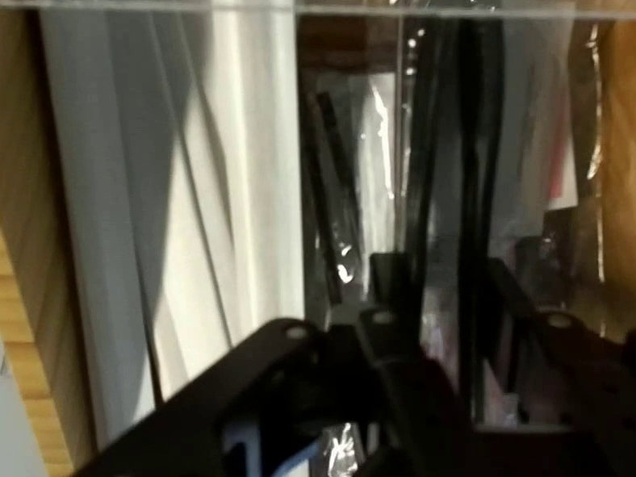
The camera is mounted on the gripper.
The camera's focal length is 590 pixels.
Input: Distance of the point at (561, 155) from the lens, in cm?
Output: 16.7
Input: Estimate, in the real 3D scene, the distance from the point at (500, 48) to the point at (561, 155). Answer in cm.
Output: 4.0
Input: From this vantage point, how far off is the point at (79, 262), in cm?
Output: 15.5
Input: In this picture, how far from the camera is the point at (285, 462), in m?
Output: 0.118
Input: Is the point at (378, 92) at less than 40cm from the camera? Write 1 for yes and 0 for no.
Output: 1
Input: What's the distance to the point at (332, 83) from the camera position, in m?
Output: 0.155
